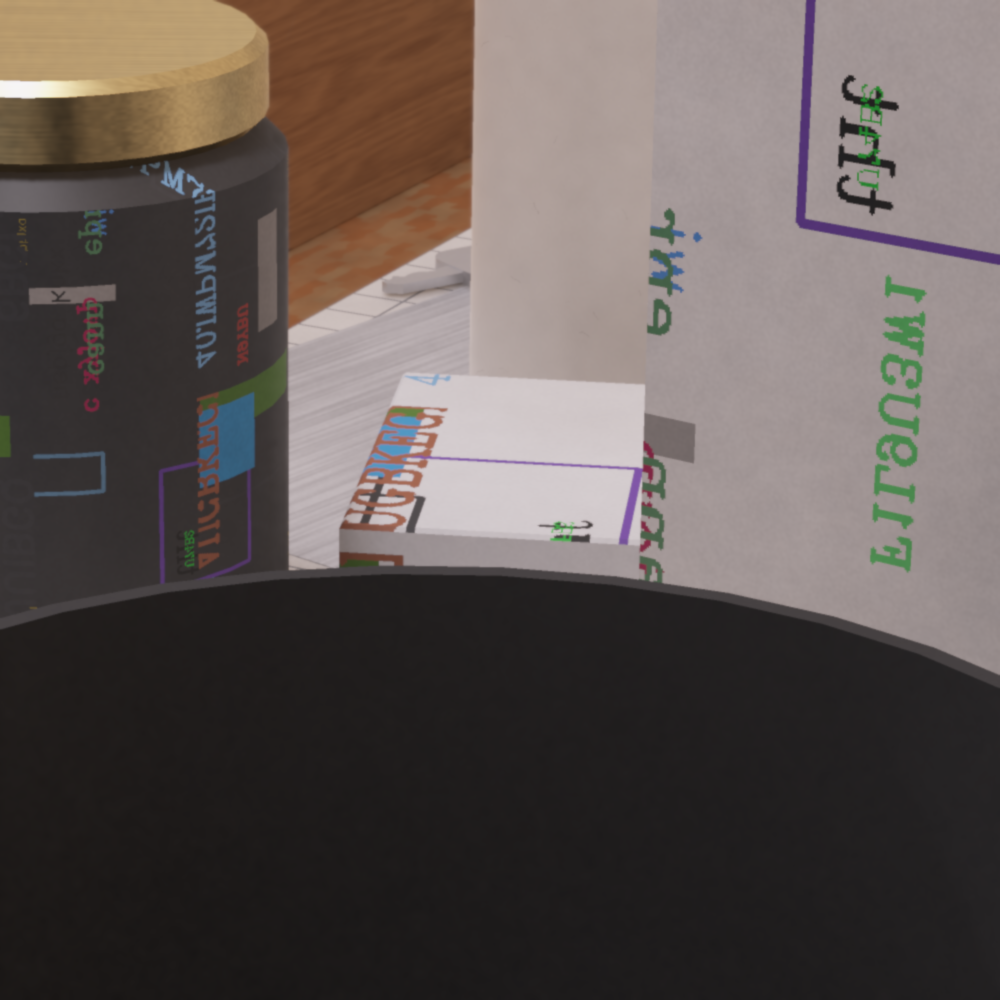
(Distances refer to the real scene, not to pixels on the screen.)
- point (421, 917) to point (373, 251) straight line: 2.64 m
- point (421, 917) range from camera: 0.50 m
- depth at point (43, 473): 0.62 m
